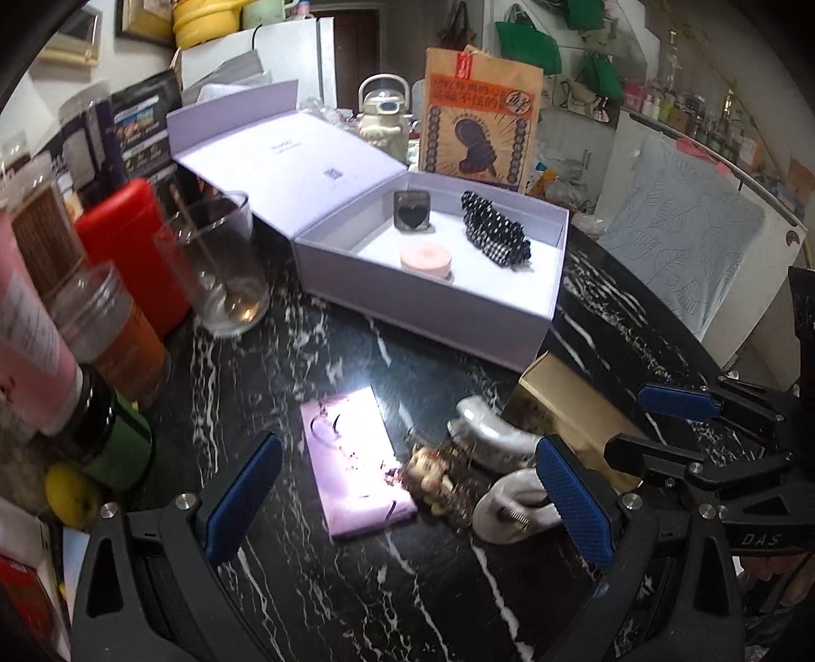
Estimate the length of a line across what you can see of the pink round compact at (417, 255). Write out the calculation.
Real size: about 5.0 cm
Edge pixels: (400, 252), (451, 263)
Size in the image = sqrt((451 - 400)^2 + (263 - 252)^2) = 52 px
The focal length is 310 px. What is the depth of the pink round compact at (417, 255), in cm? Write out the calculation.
Distance from the camera = focal length * real size / size in the image = 310 * 5.0 / 52 = 29.8 cm
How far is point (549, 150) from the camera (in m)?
1.819
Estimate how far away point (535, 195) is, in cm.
182.4
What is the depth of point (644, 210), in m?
0.630
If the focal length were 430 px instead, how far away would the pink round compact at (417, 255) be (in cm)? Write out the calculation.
Distance from the camera = focal length * real size / size in the image = 430 * 5.0 / 52 = 41.3 cm
